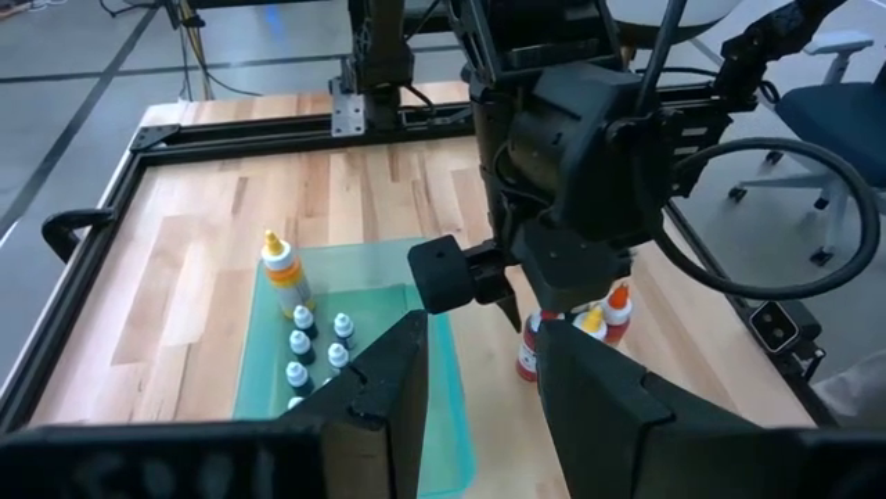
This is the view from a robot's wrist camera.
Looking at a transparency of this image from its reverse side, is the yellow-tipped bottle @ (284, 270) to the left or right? right
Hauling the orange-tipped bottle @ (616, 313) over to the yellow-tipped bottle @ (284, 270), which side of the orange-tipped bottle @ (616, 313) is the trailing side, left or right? right
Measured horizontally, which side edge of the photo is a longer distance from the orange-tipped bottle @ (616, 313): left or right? left
